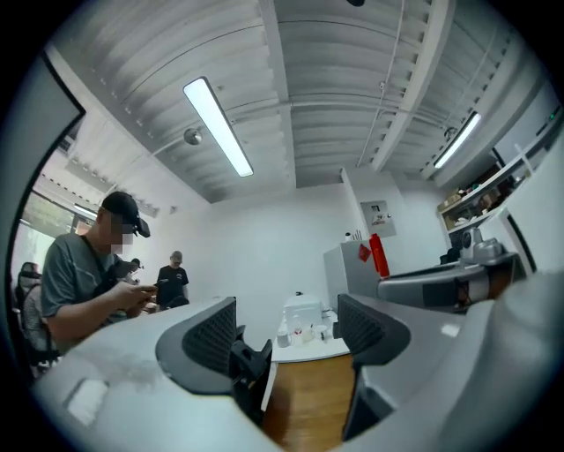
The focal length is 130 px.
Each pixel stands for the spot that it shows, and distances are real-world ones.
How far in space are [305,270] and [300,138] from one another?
1.772 metres

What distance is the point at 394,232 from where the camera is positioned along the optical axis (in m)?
1.614

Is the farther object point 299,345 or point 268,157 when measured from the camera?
point 268,157

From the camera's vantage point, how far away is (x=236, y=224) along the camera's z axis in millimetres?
2142

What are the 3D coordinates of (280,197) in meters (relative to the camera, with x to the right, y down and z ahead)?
(-0.094, -0.553, 2.213)

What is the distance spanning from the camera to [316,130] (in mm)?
1422

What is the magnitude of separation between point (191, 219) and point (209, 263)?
1029mm

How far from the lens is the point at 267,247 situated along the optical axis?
6.415ft

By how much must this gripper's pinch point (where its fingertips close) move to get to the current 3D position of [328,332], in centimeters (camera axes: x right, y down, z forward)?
(31.6, 73.8, 74.9)

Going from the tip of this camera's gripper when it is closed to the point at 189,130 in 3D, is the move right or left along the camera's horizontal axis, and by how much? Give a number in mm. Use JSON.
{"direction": "left", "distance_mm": 894}

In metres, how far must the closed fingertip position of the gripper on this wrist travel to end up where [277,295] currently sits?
1.829

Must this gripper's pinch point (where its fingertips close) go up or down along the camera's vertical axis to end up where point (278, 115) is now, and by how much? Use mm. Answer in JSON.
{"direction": "up", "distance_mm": 1309}

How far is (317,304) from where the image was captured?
967 mm

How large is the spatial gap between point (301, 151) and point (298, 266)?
1630 mm

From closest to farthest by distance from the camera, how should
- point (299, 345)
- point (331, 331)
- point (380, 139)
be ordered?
point (299, 345) < point (331, 331) < point (380, 139)

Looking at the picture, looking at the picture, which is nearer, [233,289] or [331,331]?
[331,331]

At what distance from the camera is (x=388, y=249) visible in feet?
5.115

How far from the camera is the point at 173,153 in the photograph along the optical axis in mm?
1355

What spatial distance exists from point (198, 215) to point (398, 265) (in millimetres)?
3424

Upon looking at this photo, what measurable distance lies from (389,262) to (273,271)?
1595 mm

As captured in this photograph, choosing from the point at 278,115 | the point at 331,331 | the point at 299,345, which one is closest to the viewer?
the point at 299,345

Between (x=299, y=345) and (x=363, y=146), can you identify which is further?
(x=363, y=146)

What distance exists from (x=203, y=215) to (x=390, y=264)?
317.6 cm

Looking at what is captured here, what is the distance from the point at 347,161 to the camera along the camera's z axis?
6.428 feet

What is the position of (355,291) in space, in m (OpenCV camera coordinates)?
(0.661, 0.590, 1.126)

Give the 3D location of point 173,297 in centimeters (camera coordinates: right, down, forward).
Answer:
(-157.4, 94.6, 140.8)

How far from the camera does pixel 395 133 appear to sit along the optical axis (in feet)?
4.022
